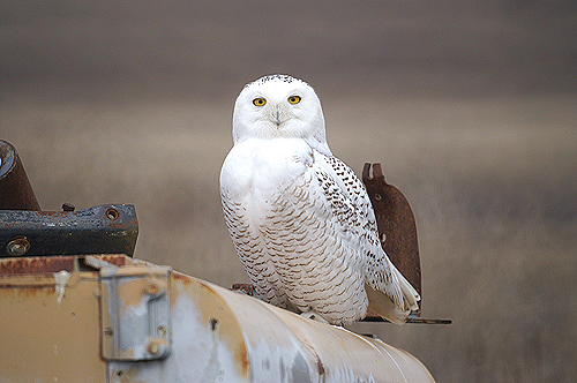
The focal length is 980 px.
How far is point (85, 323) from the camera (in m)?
1.875
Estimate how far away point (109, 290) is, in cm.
186.9
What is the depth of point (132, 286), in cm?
187.1
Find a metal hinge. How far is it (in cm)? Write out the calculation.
Location: (135, 313)
Opposite edges: (135, 265), (135, 360)
Size in pixels = 360 - 265 = 95 px
Actual size: about 18.0 cm
Distance from the camera = focal length * actual size / size in pixels = 980 * 18.0 / 95 = 185.7 cm
